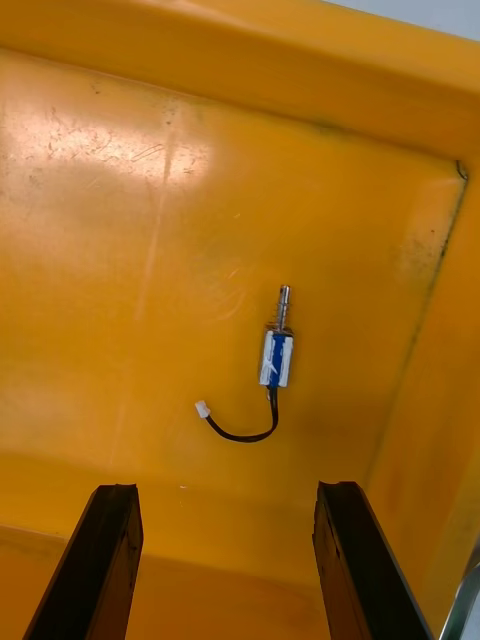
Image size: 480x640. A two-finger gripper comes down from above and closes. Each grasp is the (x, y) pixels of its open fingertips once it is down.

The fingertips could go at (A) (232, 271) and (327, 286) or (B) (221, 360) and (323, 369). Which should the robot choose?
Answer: B

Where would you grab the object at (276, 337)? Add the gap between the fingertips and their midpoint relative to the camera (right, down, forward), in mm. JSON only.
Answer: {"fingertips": [[238, 360], [306, 367]], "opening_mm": 38, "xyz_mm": [23, 30, 218]}

